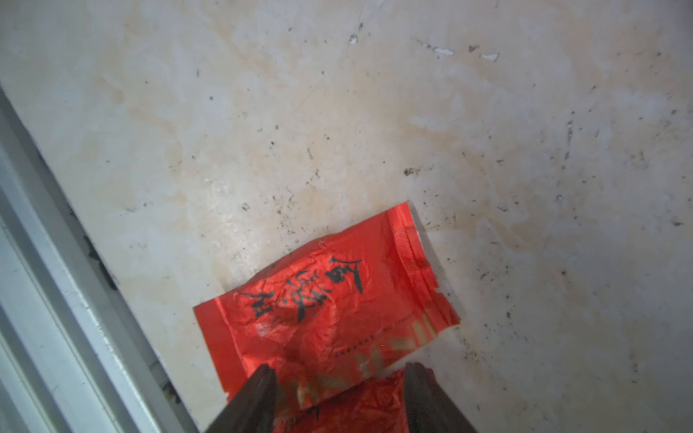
[request] From the camera, how far is point (224, 398), in millimetres? Roughly is fine. Leave out the unit.
[reply] 118
[request] Farther one, point (396, 323) or point (149, 70)?
[reply] point (149, 70)
[request] Please tell me whether point (175, 285) or point (402, 400) is farther from the camera.
[reply] point (175, 285)
[request] Give the depth of point (88, 154) relative to the camera. (in millimetres) Roughly is fine. Leave out the unit.
[reply] 118
[request] What's the z-distance of point (376, 82) from the camera, in millimetres? Roughly is fine. Leave out the unit.
[reply] 114
